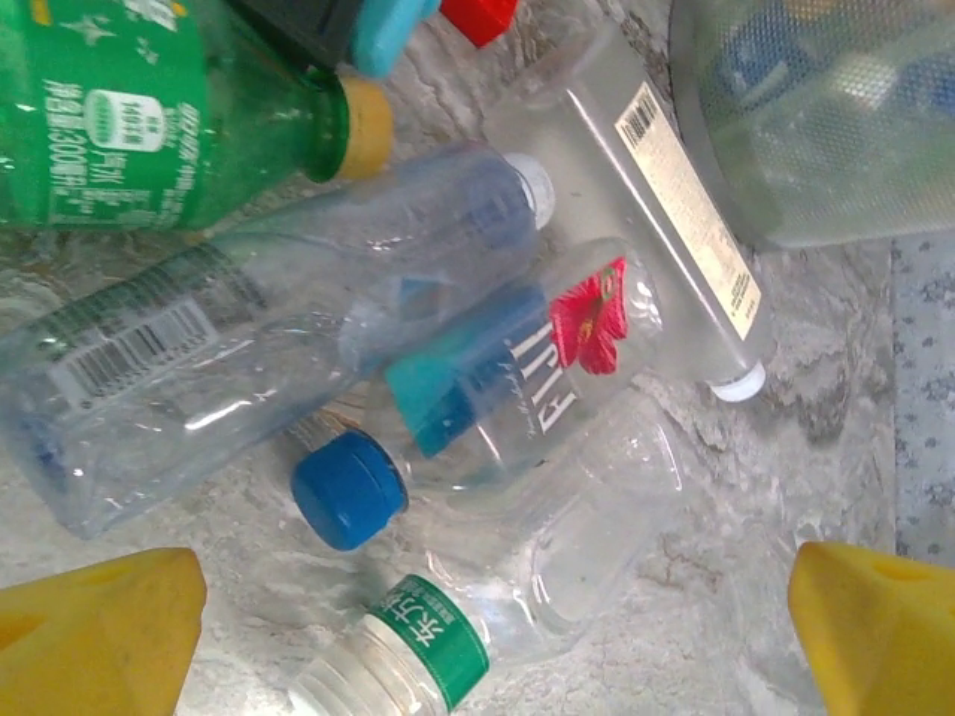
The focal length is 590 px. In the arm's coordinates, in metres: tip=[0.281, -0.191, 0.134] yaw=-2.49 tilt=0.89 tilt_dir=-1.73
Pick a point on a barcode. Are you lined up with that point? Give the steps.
Barcode: at (138, 352)
Spot straight below the gripper: (238, 505)
Gap right in the picture ≈ -0.039 m
Gap up in the picture ≈ 0.039 m
Picture right, in the arm's axes = (cos(yaw), sin(yaw)) = (cos(-2.49), sin(-2.49)) = (-0.795, -0.606)
Picture up, in the arm's axes = (-sin(yaw), cos(yaw)) = (0.606, -0.795)
Move = gap right × picture right + gap up × picture up = -0.039 × (-0.795, -0.606) + 0.039 × (0.606, -0.795) = (0.055, -0.007) m
Target = tip + move = (0.281, -0.191) + (0.055, -0.007) = (0.336, -0.198) m
Distance to move = √(0.055² + (-0.007)²) = 0.055 m
Lined up (within 0.02 m)? 0.055 ≥ 0.02, so no
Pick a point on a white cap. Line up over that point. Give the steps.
White cap: at (740, 384)
Spot straight below the gripper: (238, 505)
Gap right in the picture ≈ 0.245 m
Gap up in the picture ≈ 0.047 m
Picture right, in the arm's axes = (cos(yaw), sin(yaw)) = (cos(-2.49), sin(-2.49)) = (-0.795, -0.606)
Picture up, in the arm's axes = (-sin(yaw), cos(yaw)) = (0.606, -0.795)
Move = gap right × picture right + gap up × picture up = 0.245 × (-0.795, -0.606) + 0.047 × (0.606, -0.795) = (-0.166, -0.186) m
Target = tip + move = (0.281, -0.191) + (-0.166, -0.186) = (0.115, -0.377) m
Distance to move = √((-0.166)² + (-0.186)²) = 0.249 m
Already lined up (within 0.02 m)? 0.249 ≥ 0.02, so no
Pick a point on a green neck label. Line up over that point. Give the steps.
Green neck label: at (433, 645)
Spot straight below the gripper: (238, 505)
Gap right in the picture ≈ 0.042 m
Gap up in the picture ≈ -0.040 m
Picture right, in the arm's axes = (cos(yaw), sin(yaw)) = (cos(-2.49), sin(-2.49)) = (-0.795, -0.606)
Picture up, in the arm's axes = (-sin(yaw), cos(yaw)) = (0.606, -0.795)
Move = gap right × picture right + gap up × picture up = 0.042 × (-0.795, -0.606) + (-0.040) × (0.606, -0.795) = (-0.058, 0.006) m
Target = tip + move = (0.281, -0.191) + (-0.058, 0.006) = (0.223, -0.185) m
Distance to move = √((-0.058)² + 0.006²) = 0.058 m
Already lined up (within 0.02 m)? 0.058 ≥ 0.02, so no
